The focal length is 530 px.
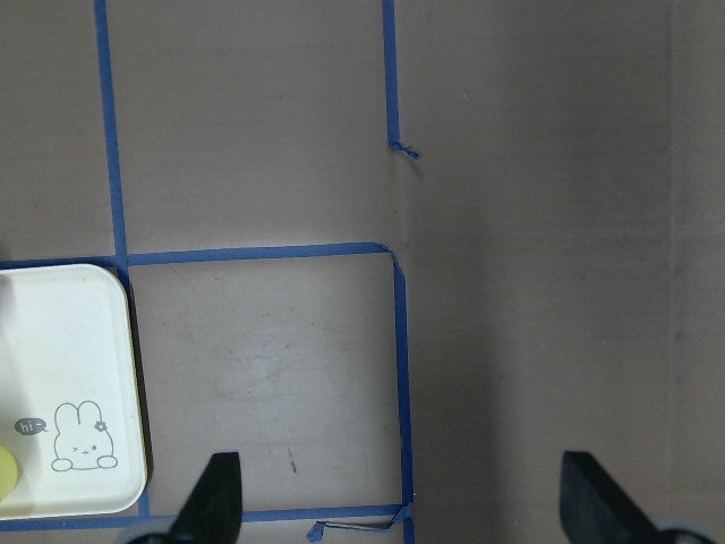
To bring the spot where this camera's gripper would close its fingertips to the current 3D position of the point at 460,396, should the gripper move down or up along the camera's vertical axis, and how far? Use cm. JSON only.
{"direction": "down", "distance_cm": 5.1}

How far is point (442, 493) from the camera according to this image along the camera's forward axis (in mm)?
477

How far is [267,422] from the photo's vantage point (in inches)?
18.54

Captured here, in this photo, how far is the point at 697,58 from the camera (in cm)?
44.1

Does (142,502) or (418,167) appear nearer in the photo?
(418,167)

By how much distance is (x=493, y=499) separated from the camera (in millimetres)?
478

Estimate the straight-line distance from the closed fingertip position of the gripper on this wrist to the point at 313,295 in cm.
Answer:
30.8

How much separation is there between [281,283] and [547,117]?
268 mm

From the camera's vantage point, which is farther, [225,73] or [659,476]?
[659,476]

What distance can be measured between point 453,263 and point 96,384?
1.092 ft

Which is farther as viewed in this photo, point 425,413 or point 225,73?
point 425,413

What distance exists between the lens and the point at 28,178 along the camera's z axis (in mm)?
449

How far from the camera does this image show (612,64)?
44.1 cm

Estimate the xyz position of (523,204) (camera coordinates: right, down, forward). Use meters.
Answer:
(0.136, -0.060, 0.452)

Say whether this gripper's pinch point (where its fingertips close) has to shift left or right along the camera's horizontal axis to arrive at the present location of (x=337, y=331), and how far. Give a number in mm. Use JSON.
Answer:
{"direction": "left", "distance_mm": 37}

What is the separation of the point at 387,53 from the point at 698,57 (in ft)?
0.860

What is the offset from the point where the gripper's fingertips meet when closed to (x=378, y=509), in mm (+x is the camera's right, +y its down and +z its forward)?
(0, 157, 318)

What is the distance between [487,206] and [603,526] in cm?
35.5

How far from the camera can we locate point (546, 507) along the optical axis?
0.479m

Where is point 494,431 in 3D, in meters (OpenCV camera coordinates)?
(0.116, 0.141, 0.472)

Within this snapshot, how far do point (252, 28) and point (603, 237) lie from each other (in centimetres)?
34.7

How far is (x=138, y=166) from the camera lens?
17.66 inches

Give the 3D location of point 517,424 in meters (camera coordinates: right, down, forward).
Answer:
(0.136, 0.135, 0.471)

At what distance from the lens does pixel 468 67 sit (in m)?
0.441

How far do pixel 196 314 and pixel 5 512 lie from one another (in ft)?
0.843
